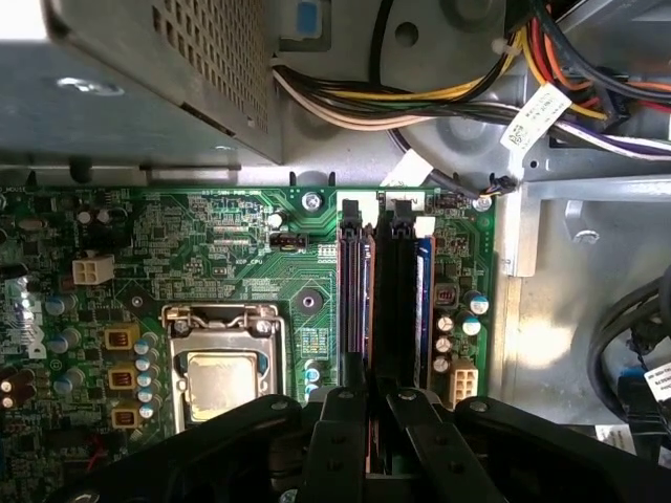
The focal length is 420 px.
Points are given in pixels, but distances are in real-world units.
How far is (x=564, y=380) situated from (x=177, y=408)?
7.37 inches

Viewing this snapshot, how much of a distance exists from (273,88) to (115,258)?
9.8 cm

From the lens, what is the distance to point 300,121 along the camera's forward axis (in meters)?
0.178

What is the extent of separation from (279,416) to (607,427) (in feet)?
0.525

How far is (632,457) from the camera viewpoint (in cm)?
8.3

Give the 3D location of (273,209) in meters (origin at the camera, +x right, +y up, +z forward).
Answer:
(-0.027, 0.020, 0.176)

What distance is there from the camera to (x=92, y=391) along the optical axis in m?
0.186

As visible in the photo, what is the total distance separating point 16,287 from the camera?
7.06 inches

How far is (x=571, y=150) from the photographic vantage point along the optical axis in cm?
17.7

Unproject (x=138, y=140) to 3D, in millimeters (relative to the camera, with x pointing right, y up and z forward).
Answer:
(-47, 27, 97)

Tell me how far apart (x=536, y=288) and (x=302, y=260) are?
0.114 m

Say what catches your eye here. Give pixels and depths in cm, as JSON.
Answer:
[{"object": "motherboard", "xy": [209, 241], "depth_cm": 17.7}]

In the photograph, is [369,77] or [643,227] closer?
[369,77]

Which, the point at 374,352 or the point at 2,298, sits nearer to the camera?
the point at 374,352

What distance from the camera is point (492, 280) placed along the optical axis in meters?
0.191

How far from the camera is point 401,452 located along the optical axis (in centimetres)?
9.9

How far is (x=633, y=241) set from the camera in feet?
0.645

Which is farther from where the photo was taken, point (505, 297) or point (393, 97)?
point (505, 297)
